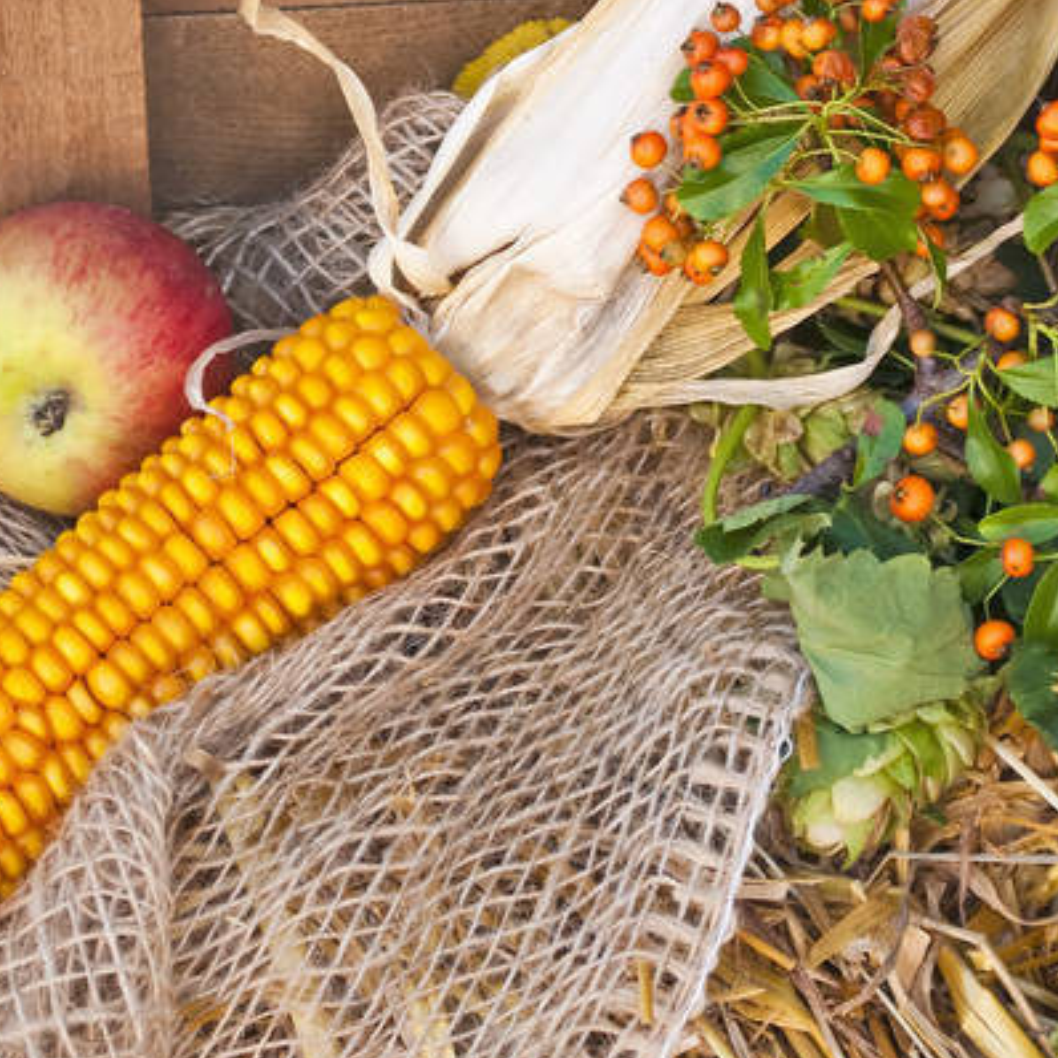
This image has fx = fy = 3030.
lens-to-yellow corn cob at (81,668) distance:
547mm
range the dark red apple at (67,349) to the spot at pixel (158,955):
121mm
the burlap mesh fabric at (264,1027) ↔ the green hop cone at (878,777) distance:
114mm
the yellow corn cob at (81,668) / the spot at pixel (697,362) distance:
129mm
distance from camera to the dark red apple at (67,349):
579mm
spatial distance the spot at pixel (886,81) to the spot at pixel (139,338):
152mm
